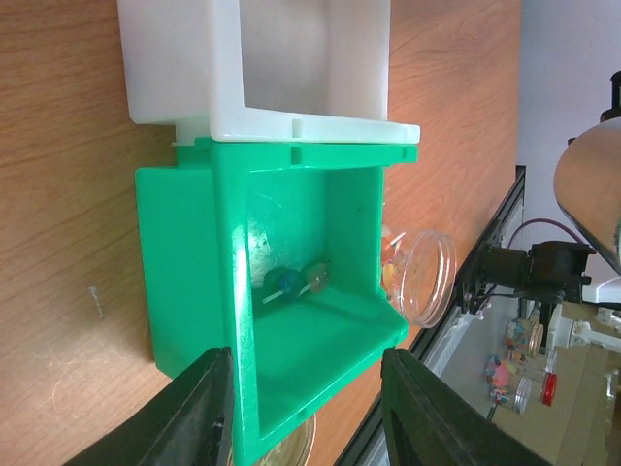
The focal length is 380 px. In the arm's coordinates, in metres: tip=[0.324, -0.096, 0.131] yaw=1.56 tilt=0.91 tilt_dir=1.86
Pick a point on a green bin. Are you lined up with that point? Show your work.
Green bin: at (189, 282)
Spot straight below the gripper: (103, 278)
Error right in the picture ≈ 0.015 m
Error up in the picture ≈ 0.004 m
Picture right, in the arm's axes = (cos(yaw), sin(yaw)) = (cos(1.56), sin(1.56)) = (0.011, 1.000)
Picture up, in the arm's axes = (-sin(yaw), cos(yaw)) = (-1.000, 0.011)
Move = error right · picture right + error up · picture up = 0.015 · (0.011, 1.000) + 0.004 · (-1.000, 0.011) = (-0.004, 0.015) m
Goal = tip + move = (0.324, -0.096) + (-0.004, 0.015) = (0.320, -0.081) m
Distance to move = √((-0.004)² + 0.015²) = 0.016 m
Lined up (within 0.02 m)? 0.016 < 0.02, so yes
